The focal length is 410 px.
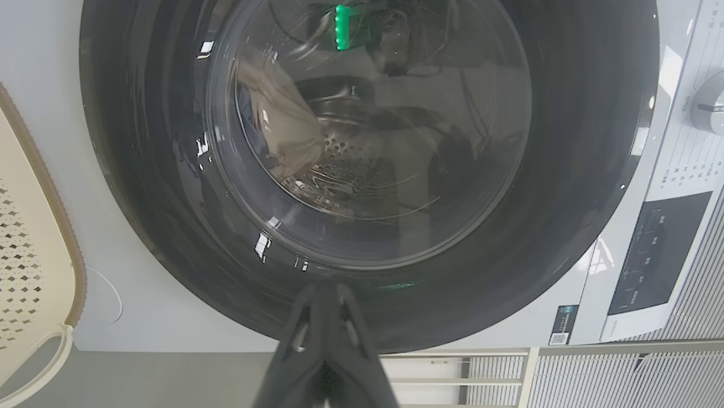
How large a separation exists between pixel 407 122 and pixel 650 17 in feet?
0.638

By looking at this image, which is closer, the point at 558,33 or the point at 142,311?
the point at 558,33

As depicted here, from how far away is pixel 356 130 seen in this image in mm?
403

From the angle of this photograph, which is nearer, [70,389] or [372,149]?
[372,149]

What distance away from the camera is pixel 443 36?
0.351 m

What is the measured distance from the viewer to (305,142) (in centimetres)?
41.0

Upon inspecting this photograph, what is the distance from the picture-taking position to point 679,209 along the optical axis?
42.9 cm

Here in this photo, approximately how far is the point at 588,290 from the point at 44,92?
1.957 ft

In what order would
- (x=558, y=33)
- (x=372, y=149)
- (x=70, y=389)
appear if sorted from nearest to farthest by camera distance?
(x=558, y=33) → (x=372, y=149) → (x=70, y=389)

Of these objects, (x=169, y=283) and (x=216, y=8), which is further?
(x=169, y=283)

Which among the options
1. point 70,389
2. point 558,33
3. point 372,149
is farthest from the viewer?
point 70,389

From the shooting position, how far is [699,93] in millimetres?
370

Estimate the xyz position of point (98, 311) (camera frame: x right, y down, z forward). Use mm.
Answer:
(-335, 138, 491)

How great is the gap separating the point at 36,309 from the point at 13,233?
82 mm

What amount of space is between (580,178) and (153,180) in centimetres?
36.8

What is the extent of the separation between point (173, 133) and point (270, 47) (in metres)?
0.115

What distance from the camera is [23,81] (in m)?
0.355

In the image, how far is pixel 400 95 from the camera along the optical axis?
0.382 m

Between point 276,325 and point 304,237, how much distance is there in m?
0.097

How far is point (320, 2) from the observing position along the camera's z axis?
0.350m

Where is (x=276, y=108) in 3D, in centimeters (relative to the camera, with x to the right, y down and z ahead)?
(-8.2, -9.1, 39.3)

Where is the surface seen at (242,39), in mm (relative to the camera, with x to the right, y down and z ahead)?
(-103, -141, 351)

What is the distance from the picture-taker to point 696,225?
44.3cm
